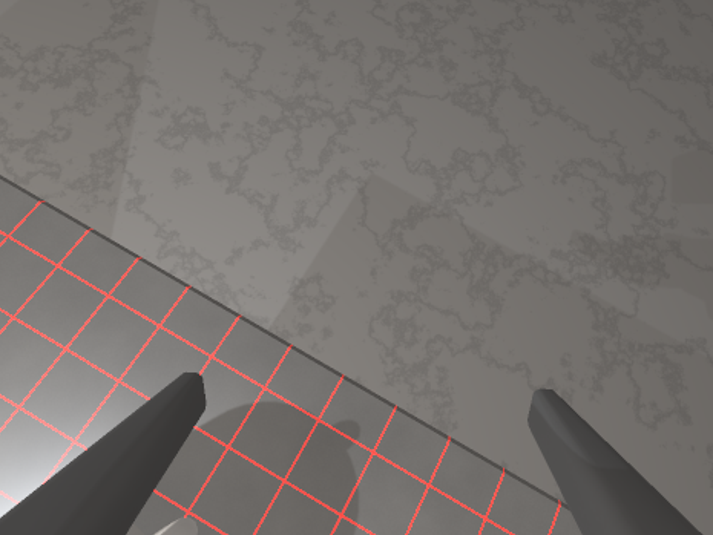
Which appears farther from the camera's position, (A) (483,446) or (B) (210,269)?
(B) (210,269)

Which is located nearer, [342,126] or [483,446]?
[483,446]

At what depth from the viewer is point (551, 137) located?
1043mm

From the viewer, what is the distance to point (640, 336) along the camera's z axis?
2.948 feet

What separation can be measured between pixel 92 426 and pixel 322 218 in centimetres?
76.3

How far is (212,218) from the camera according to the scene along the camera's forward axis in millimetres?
910

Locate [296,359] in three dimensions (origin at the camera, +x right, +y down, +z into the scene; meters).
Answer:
(-0.030, 0.046, 0.206)

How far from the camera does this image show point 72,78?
990mm

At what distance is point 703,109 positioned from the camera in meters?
1.109

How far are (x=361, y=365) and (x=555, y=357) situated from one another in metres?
0.423

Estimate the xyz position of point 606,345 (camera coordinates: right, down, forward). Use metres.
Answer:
(0.552, 0.172, 0.886)

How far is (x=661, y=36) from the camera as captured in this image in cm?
118.0

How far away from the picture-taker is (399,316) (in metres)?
0.873

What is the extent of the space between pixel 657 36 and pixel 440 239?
3.086 feet

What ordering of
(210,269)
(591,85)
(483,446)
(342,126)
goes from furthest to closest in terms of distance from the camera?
(591,85) → (342,126) → (210,269) → (483,446)

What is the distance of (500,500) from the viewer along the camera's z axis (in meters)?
0.192

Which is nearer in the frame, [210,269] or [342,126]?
[210,269]

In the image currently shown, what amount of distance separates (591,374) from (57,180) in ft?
4.025

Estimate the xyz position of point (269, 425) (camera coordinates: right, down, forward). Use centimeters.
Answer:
(-4.2, 7.6, 19.6)

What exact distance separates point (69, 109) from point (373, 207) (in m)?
0.729

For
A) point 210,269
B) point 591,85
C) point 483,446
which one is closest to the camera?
point 483,446

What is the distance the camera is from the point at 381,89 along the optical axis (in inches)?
41.24

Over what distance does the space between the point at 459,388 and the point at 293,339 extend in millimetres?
356
